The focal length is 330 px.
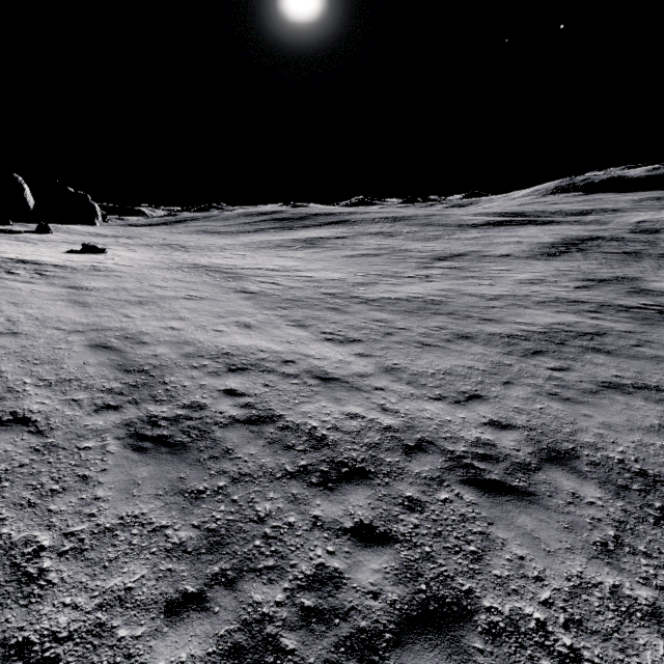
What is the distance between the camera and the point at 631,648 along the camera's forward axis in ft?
11.8

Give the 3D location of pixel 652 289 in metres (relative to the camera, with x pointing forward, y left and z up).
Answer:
(17.56, -16.93, 2.22)

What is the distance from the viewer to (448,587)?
4062mm

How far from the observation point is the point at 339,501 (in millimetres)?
5066

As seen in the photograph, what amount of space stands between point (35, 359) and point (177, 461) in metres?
4.97

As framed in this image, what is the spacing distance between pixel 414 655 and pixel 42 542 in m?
4.48

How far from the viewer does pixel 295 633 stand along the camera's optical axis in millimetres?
3535

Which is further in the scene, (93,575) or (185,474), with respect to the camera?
(185,474)

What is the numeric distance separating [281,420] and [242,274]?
51.1 feet

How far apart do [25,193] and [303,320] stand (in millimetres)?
59061

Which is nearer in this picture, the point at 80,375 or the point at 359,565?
the point at 359,565

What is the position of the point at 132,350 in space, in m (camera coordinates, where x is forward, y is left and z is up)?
(8.64, 5.20, -0.47)

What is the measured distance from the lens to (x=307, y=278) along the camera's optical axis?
66.5ft

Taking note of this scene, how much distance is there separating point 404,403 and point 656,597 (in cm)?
460

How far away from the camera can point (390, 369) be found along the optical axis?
30.3ft

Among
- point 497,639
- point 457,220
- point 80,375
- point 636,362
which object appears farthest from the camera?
point 457,220

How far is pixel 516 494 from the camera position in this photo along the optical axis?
5484 millimetres

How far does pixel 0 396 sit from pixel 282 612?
6489 millimetres

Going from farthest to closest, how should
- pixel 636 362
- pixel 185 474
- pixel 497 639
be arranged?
pixel 636 362, pixel 185 474, pixel 497 639

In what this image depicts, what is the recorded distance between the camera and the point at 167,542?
4254mm

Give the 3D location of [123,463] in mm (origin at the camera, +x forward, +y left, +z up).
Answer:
(5281, 3309, -2088)

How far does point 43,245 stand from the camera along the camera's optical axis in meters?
27.2
